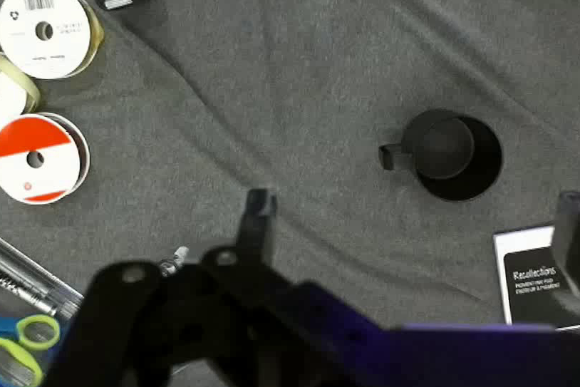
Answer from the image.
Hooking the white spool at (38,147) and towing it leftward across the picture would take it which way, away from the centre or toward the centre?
Away from the centre.
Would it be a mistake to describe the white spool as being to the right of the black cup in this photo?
Yes.
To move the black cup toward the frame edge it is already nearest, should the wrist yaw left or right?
Left.
